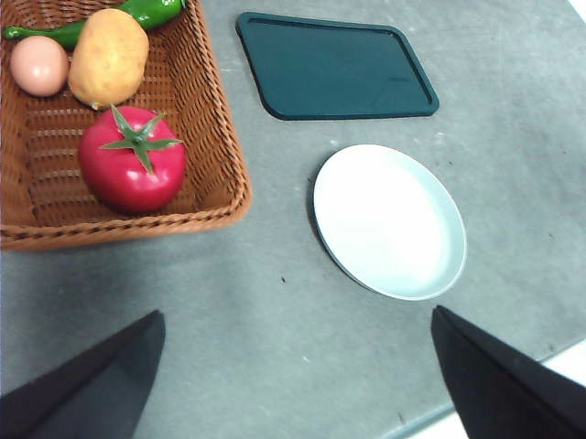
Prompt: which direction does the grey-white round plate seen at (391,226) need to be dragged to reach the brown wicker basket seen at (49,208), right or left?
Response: left

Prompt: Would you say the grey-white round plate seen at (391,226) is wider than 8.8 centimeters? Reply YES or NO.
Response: YES.

